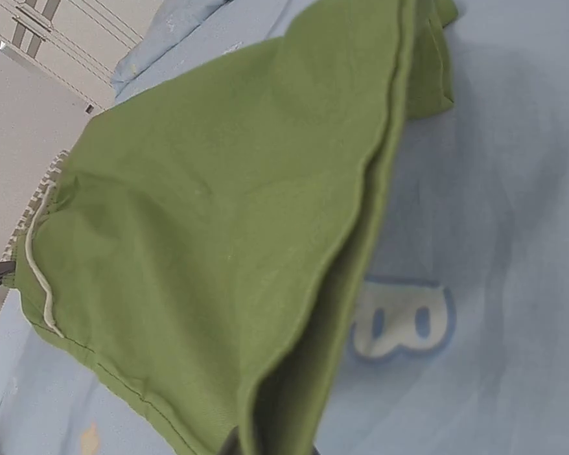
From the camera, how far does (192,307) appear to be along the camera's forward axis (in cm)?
17.4

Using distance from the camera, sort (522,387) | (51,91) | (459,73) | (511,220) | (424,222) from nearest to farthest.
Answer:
1. (522,387)
2. (511,220)
3. (424,222)
4. (459,73)
5. (51,91)

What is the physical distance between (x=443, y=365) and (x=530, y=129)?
0.101 m

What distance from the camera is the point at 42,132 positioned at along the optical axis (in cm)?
281.0

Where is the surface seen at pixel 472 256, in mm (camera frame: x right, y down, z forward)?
(69, 10, 115)

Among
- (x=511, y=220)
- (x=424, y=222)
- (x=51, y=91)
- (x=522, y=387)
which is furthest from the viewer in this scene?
(x=51, y=91)

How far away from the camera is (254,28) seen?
422 millimetres

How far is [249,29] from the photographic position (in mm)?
435

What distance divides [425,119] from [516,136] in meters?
0.047

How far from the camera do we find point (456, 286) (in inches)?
4.45

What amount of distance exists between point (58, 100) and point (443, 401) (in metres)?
3.847

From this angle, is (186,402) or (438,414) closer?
(438,414)

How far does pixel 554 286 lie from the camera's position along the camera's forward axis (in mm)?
92

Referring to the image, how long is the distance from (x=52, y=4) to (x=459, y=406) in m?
2.055

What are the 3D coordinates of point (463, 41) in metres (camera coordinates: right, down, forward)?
(0.103, -0.107, 0.169)

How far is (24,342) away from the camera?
1.367ft

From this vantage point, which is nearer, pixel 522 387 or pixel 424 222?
pixel 522 387

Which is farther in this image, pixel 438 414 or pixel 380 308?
pixel 380 308

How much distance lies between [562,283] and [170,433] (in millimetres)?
179

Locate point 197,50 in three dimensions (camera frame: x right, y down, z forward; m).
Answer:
(-0.157, -0.329, 0.575)

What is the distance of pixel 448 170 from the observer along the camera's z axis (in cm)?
13.8

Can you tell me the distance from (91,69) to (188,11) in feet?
4.406

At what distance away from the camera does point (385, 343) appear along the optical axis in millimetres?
119
